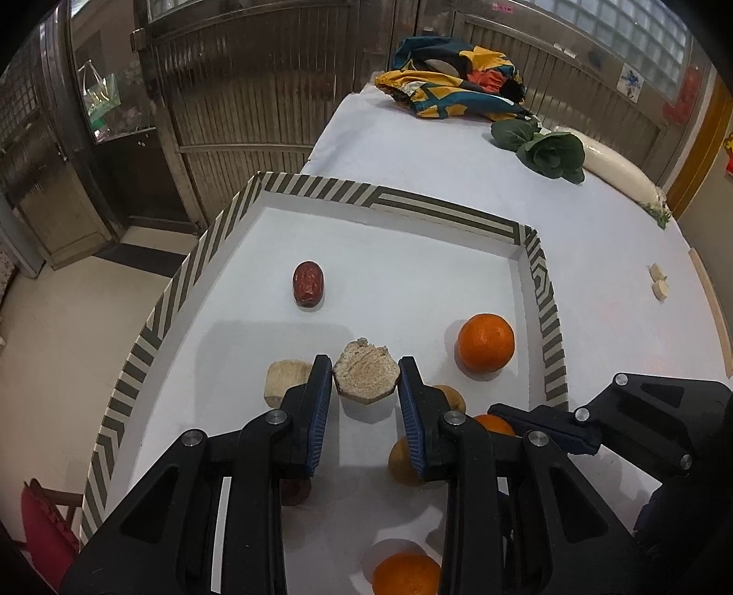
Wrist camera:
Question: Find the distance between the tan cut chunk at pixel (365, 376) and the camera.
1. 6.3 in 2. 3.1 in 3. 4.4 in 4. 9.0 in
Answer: 3

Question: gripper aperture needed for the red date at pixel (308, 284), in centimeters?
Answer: 1.9 cm

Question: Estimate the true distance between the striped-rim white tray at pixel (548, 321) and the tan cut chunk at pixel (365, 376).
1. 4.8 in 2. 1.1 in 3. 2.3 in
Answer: 1

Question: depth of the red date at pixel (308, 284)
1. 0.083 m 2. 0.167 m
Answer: 2

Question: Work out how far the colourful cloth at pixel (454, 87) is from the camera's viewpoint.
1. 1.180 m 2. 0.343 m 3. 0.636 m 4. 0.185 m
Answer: 2

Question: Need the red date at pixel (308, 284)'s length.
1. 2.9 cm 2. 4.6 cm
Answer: 1

